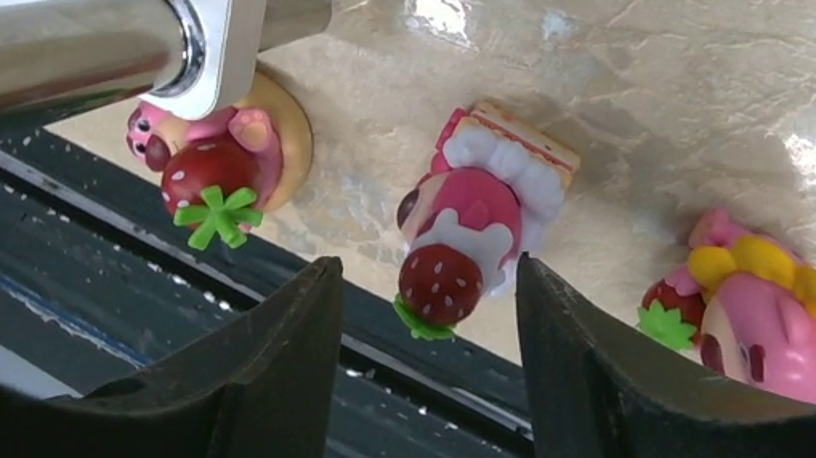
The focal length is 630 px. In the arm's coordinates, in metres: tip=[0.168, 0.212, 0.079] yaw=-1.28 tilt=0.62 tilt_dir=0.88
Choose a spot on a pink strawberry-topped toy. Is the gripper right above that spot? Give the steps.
Pink strawberry-topped toy: at (489, 196)
Where the gripper would land: (434, 260)
Offset right in the picture ≈ 0.006 m
Offset up in the picture ≈ 0.010 m
Picture right, in the arm's axes = (cos(yaw), sin(yaw)) = (cos(-1.28), sin(-1.28)) = (0.287, -0.958)
Picture up, in the arm's axes = (-sin(yaw), cos(yaw)) = (0.958, 0.287)
Move = offset right × picture right + offset up × picture up = 0.006 × (0.287, -0.958) + 0.010 × (0.958, 0.287) = (0.011, -0.003) m
Target = tip + move = (0.168, 0.212) + (0.011, -0.003) = (0.179, 0.209) m
Length of the move = √(0.011² + (-0.003)²) = 0.011 m
Lined up (within 0.02 m)? 0.011 < 0.02, so yes
